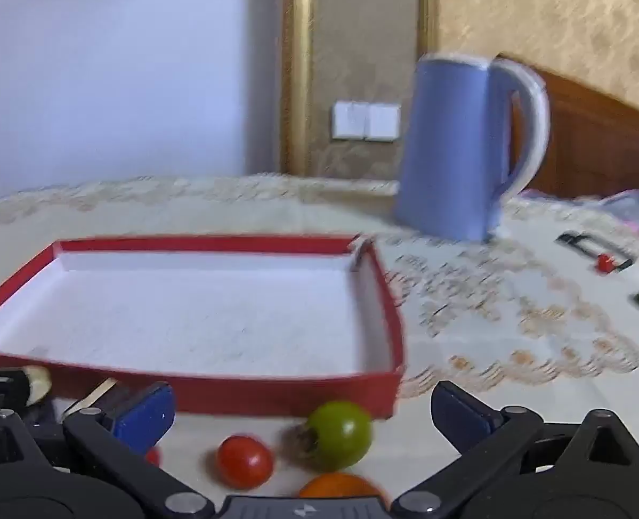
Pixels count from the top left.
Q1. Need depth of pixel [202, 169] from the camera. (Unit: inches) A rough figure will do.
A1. Roughly 40 inches from the viewpoint.

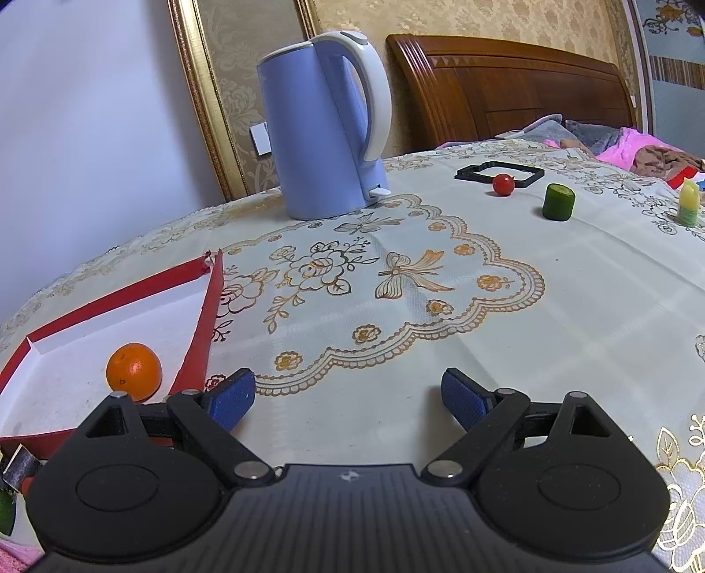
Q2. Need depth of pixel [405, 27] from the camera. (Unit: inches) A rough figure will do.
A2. Roughly 33 inches from the viewpoint.

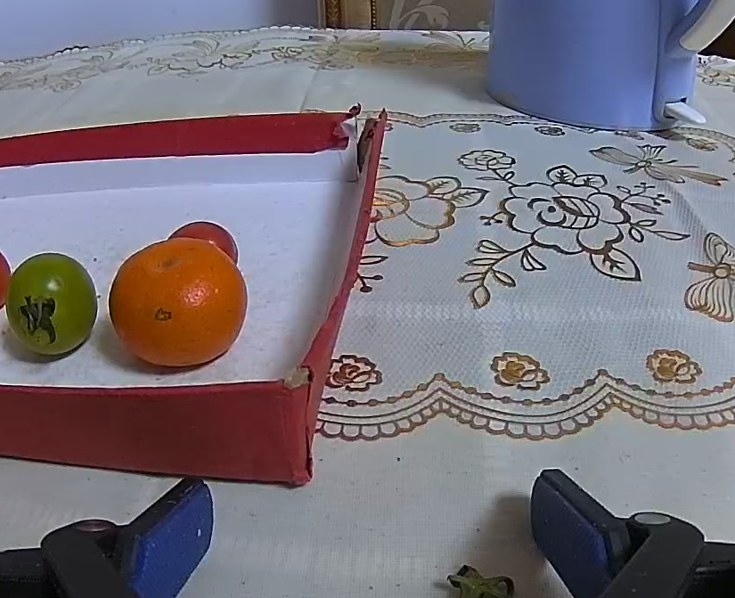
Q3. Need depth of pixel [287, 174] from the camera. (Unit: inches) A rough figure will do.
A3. Roughly 12 inches from the viewpoint.

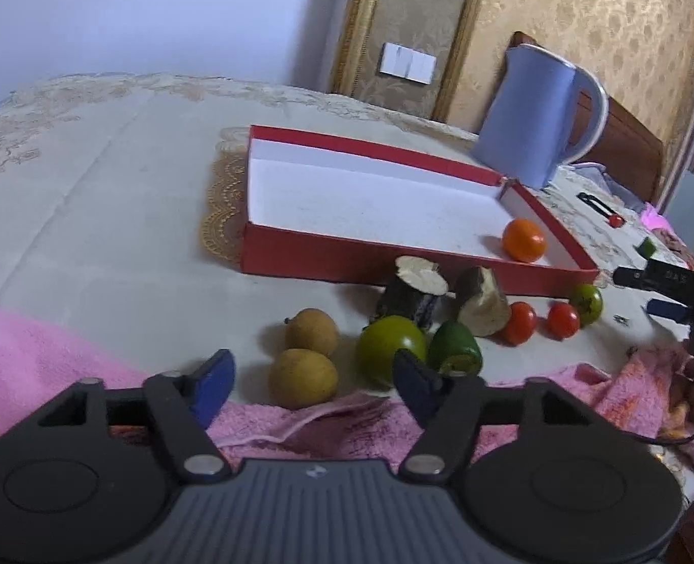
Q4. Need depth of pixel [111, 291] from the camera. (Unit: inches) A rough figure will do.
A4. Roughly 7 inches from the viewpoint.

